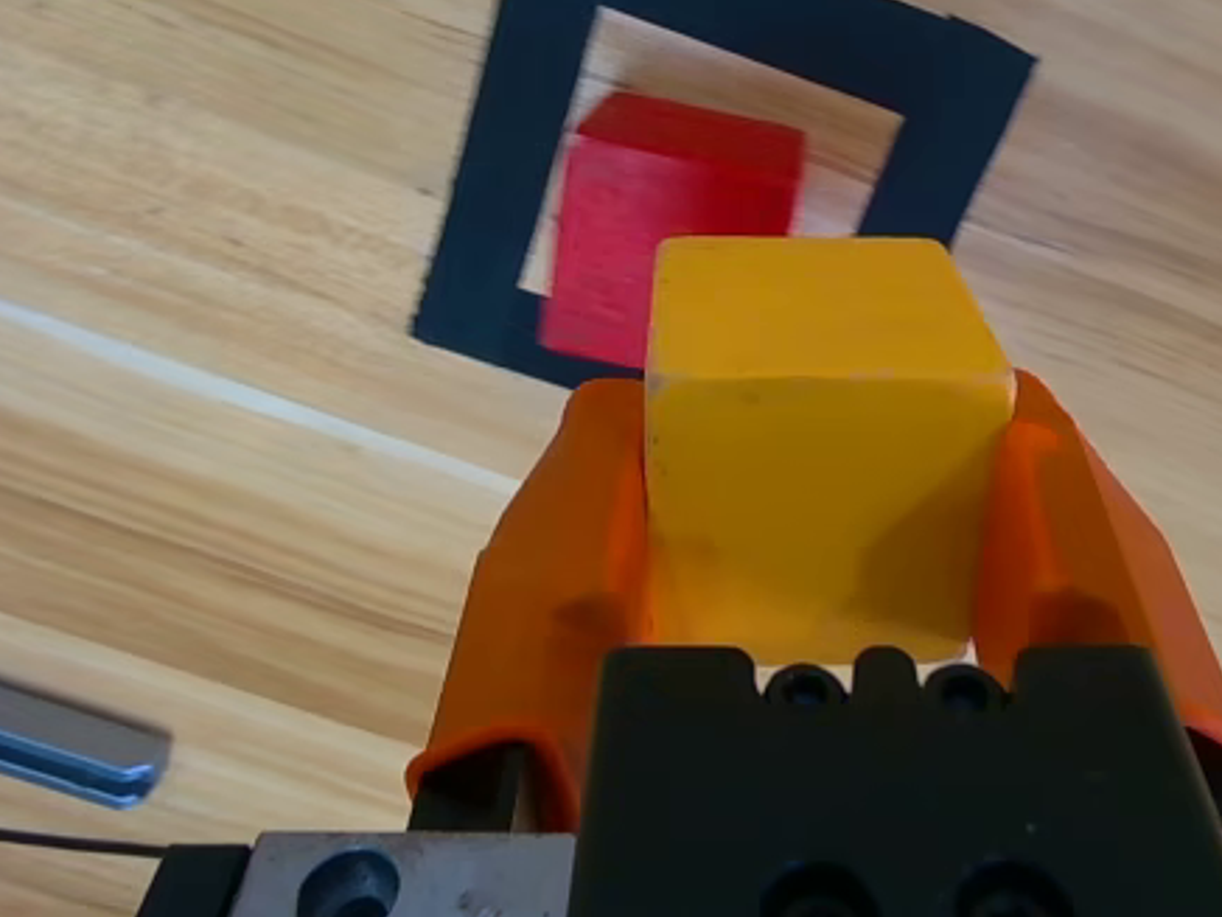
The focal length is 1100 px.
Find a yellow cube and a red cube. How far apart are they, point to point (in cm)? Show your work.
Yellow cube: pixel (831, 379), depth ≈ 11.6 cm
Red cube: pixel (662, 169), depth ≈ 18.3 cm
Gap in the image plane ≈ 4.0 cm
Depth gap = 18.3 − 11.6 = 6.7 cm
Straight-line distance = √(gap in the image plane² + depth gap²) = √(4.0² + 6.7²) = 7.8 cm
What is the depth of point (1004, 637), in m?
0.12
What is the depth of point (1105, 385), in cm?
23.7
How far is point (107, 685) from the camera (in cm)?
29.2
